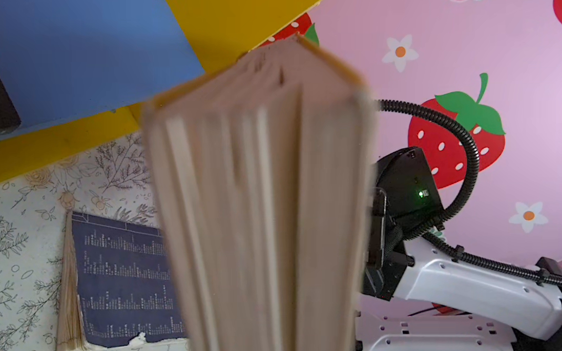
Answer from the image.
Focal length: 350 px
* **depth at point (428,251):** 41.2 cm.
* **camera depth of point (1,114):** 17.9 cm.
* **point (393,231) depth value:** 38.2 cm.
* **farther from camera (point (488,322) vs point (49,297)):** Point (488,322).
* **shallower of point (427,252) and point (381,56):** Point (427,252).
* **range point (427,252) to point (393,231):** 6.2 cm.
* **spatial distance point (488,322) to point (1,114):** 53.7 cm.
